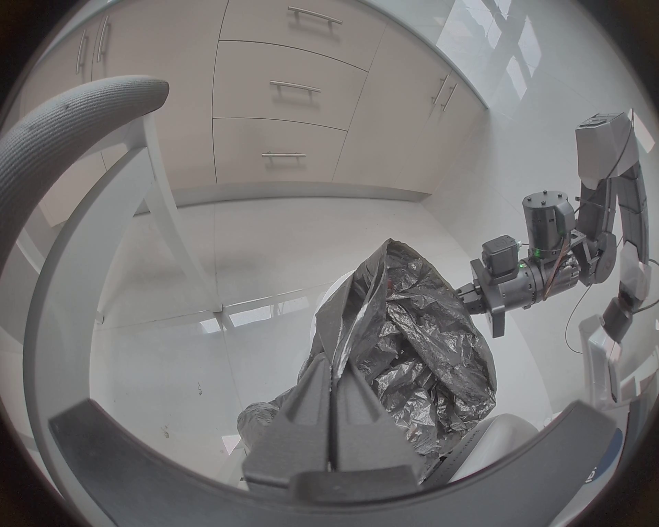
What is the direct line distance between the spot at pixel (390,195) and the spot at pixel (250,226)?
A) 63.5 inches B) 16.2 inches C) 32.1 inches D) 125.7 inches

C)

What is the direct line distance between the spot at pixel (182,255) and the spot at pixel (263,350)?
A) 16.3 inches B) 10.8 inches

B)

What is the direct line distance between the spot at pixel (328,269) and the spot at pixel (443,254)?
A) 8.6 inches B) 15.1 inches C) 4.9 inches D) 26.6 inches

D)

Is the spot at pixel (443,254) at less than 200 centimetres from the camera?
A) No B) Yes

B)

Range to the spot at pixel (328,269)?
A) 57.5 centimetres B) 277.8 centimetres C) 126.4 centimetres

A)

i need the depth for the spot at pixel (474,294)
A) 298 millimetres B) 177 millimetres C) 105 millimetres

B)

